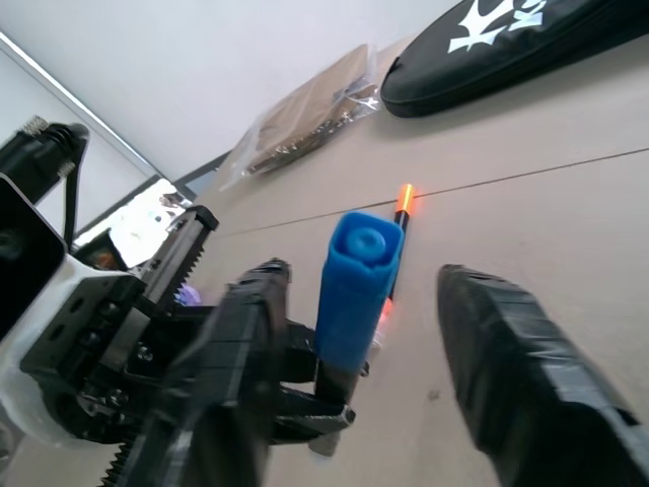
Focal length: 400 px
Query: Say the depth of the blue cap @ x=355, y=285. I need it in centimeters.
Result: ~8.9 cm
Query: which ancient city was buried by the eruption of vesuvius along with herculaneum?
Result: pompeii
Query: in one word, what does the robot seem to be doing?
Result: handover
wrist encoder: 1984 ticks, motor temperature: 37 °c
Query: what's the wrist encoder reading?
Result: the wrist encoder reads 1984 ticks.
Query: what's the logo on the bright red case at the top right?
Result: the case is black, not red, and it has a white spiky shape with part of some lettering next to it.
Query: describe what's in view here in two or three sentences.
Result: a pen-like item with a blue end sits between two dark gripper fingers, with more robot hardware on the left. behind it on a pale surface there's a thin stick with a bright orange tip, a clear plastic bag with something brown in it, and part of a case with a white logo. a plain light wall is in the background.
